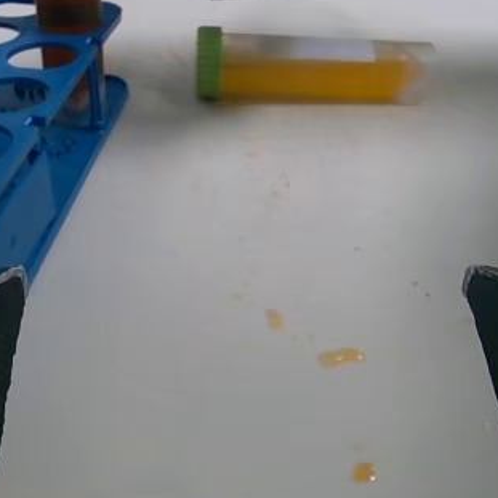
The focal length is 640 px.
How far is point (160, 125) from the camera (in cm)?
30.0
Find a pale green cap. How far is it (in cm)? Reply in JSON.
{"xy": [210, 36], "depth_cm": 30.3}
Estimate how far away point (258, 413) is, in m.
0.172
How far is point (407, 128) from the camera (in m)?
0.302
